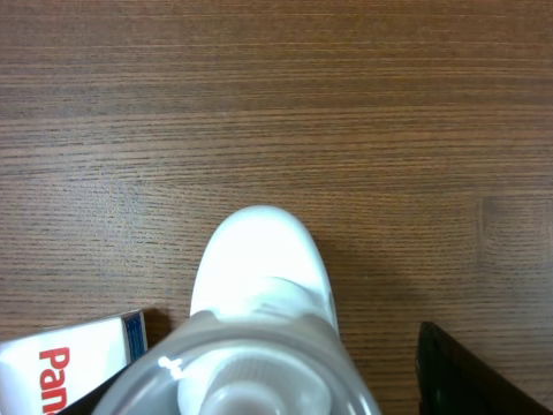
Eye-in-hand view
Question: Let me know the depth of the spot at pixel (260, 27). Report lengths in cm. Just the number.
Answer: 18.9

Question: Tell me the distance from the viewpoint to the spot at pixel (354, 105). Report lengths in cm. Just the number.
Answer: 18.3

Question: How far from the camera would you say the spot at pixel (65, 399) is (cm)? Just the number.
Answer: 14.3

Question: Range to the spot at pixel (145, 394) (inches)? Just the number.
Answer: 2.6

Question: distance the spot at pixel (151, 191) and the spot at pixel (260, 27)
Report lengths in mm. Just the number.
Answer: 98

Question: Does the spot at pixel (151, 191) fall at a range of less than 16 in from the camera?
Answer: Yes

